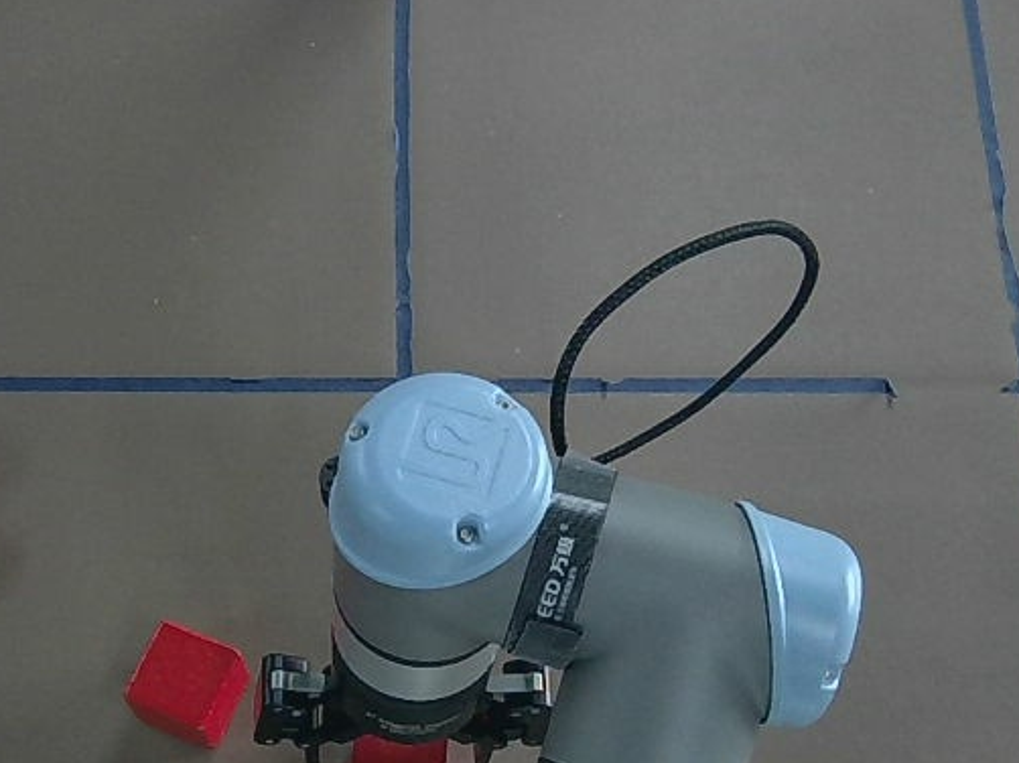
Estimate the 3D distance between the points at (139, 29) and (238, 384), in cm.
28.9
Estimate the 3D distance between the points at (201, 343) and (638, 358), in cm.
27.8
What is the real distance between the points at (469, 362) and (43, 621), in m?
0.307
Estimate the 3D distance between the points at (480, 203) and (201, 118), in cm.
20.2
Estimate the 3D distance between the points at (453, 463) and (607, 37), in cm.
61.5
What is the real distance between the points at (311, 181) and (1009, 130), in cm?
47.8
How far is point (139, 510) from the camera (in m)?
0.867
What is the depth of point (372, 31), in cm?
99.0
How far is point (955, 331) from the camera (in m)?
0.918
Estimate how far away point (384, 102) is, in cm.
97.4
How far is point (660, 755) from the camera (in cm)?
49.7
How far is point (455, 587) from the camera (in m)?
0.507
